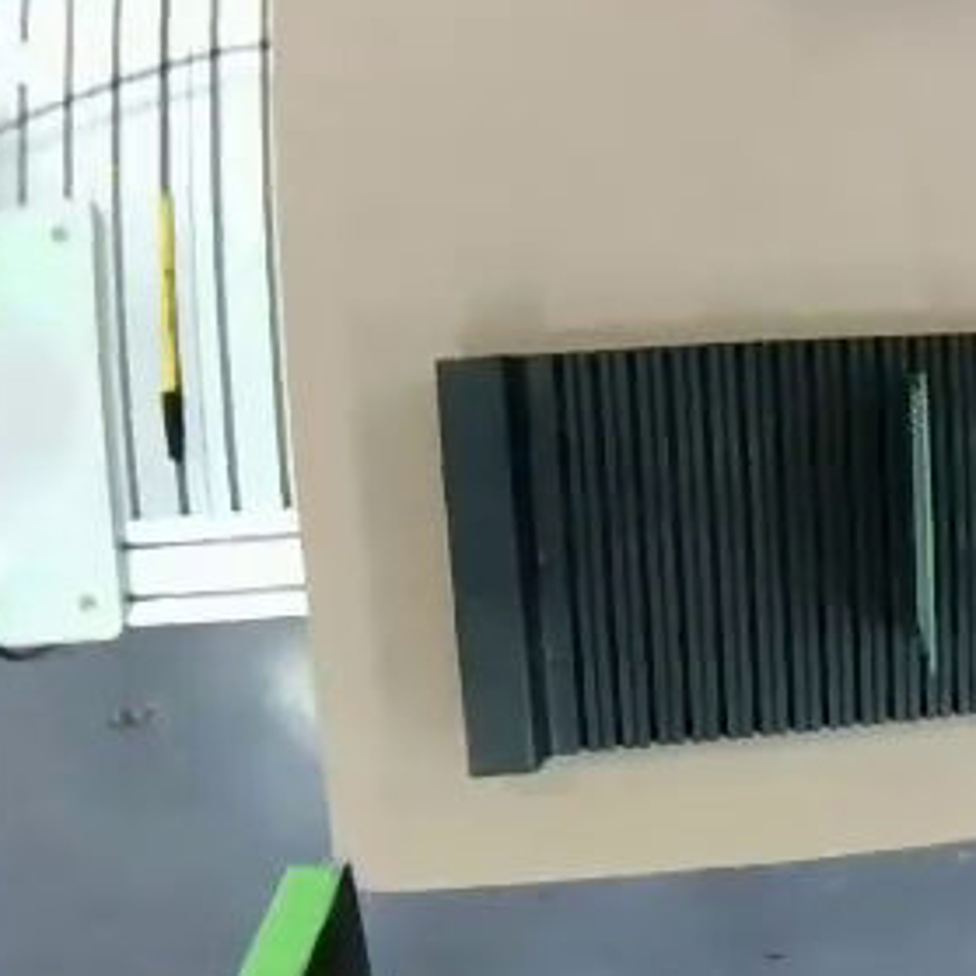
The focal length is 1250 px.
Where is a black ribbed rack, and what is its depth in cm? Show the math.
Location: (774, 536)
Endpoints: (924, 337), (953, 711)
Apparent size = √((953 − 924)² + (711 − 337)²) = 375 px
Real size ≈ 17.3 cm
Depth = focal length × real size ÷ apparent size = 1250 × 17.3 ÷ 375 = 57.7 cm
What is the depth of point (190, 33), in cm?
62.5
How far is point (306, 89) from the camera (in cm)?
52.0
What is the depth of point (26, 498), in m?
0.630
